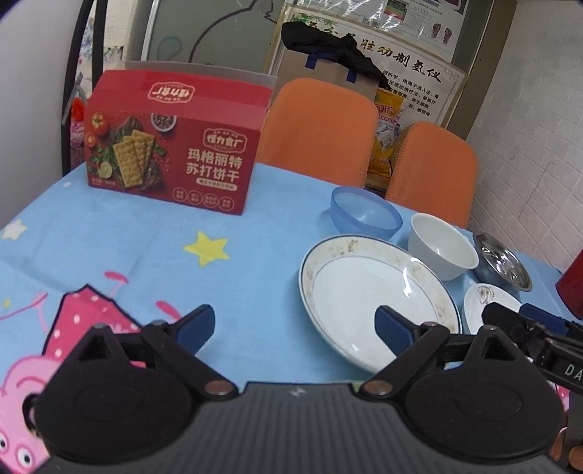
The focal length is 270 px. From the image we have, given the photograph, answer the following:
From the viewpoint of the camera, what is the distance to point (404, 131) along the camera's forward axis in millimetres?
1201

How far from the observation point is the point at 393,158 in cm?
119.0

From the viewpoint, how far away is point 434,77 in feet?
3.322

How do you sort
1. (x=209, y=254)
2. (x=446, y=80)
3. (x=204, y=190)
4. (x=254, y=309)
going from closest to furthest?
(x=254, y=309) → (x=209, y=254) → (x=204, y=190) → (x=446, y=80)

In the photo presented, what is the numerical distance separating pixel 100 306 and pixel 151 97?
219 mm

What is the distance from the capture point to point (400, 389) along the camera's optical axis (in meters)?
0.059

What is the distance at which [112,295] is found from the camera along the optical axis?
183 millimetres

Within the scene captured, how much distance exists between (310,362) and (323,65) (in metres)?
1.064

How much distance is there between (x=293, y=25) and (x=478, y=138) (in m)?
1.010

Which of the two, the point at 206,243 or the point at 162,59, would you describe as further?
the point at 162,59

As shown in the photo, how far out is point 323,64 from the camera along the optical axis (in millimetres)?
901

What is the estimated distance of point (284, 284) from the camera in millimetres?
255

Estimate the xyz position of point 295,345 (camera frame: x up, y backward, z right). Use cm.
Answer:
(-8.2, -20.7, -0.4)

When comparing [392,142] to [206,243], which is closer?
[206,243]

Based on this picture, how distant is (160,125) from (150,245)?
0.127m

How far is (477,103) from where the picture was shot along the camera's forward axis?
1043 mm

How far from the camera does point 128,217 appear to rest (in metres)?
0.257

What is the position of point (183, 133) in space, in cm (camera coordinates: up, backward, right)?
(11.5, -25.0, -12.3)

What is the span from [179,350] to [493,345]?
0.360 ft

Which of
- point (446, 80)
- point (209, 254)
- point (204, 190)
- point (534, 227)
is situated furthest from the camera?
point (446, 80)

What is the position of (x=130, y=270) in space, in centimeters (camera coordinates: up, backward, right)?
(-2.4, -20.9, -15.3)

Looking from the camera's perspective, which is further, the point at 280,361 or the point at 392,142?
the point at 392,142

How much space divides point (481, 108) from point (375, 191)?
77.6 centimetres
